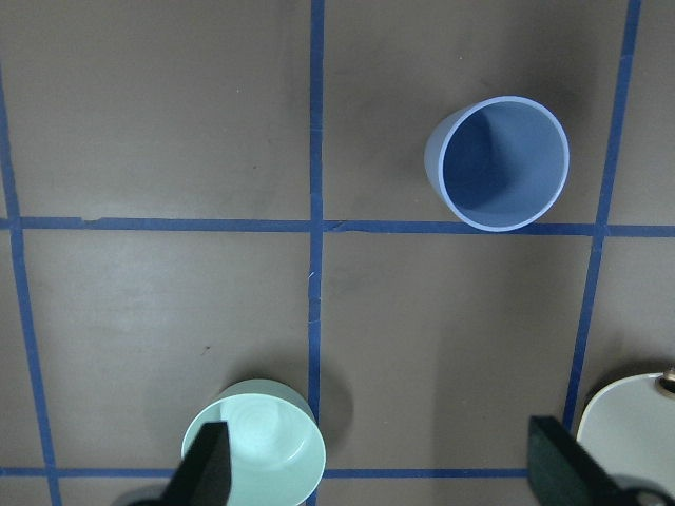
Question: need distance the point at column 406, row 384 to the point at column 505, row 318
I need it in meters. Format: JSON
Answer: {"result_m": 0.105}

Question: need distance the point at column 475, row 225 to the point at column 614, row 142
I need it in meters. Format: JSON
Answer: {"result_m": 0.180}

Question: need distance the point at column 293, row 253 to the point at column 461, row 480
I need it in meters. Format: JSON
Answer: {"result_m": 0.273}

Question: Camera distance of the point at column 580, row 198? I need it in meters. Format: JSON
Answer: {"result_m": 0.400}

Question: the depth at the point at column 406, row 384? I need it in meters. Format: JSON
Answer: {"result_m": 0.441}

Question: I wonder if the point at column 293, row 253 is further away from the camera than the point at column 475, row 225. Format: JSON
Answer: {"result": true}

